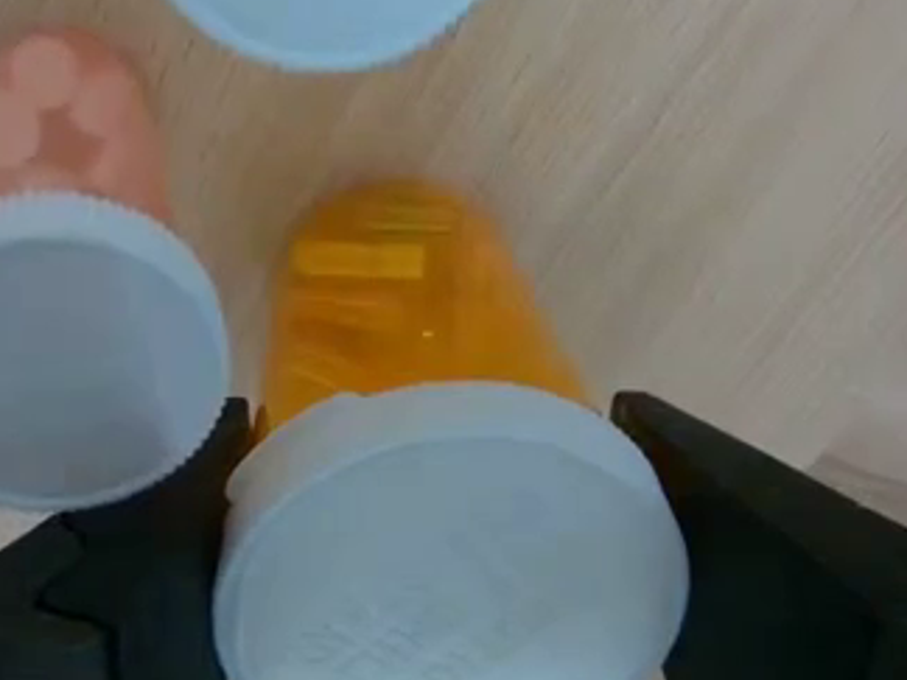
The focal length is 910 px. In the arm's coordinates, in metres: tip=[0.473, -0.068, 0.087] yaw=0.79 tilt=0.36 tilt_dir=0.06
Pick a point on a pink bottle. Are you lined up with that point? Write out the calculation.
Pink bottle: at (46, 250)
Going straight down, the gripper lands at: (425, 440)
Error right in the picture ≈ -0.036 m
Error up in the picture ≈ 0.045 m
Picture right, in the arm's axes = (cos(yaw), sin(yaw)) = (cos(0.79), sin(0.79)) = (0.704, 0.710)
Picture up, in the arm's axes = (-sin(yaw), cos(yaw)) = (-0.710, 0.704)
Move = error right * picture right + error up * picture up = -0.036 * (0.704, 0.710) + 0.045 * (-0.710, 0.704) = (-0.057, 0.006) m
Target = tip + move = (0.473, -0.068) + (-0.057, 0.006) = (0.416, -0.062) m
Distance to move = sqrt((-0.057)^2 + 0.006^2) = 0.057 m
Lined up (within 0.02 m)? 0.057 >= 0.02, so no
